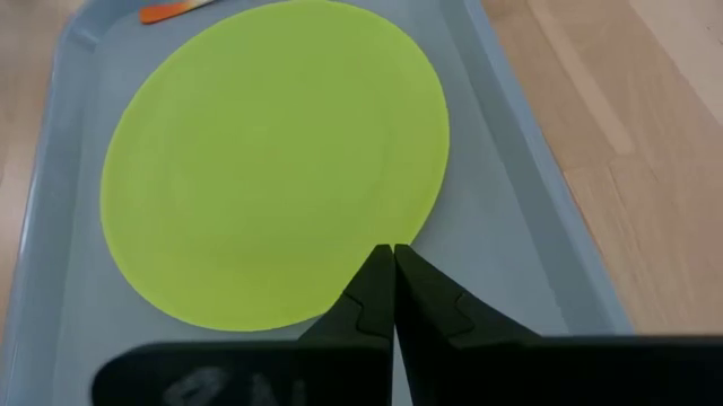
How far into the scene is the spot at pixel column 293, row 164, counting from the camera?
24.9 cm
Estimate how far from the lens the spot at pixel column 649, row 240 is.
19.6 cm
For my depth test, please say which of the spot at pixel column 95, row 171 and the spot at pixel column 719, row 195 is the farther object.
the spot at pixel column 95, row 171
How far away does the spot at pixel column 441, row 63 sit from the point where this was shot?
26.4 cm
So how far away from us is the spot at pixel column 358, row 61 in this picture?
26.3 cm
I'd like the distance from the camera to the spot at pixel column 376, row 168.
23.2 cm
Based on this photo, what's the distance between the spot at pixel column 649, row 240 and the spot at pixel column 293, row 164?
21.4 cm
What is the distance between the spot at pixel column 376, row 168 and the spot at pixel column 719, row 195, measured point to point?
18.9 cm
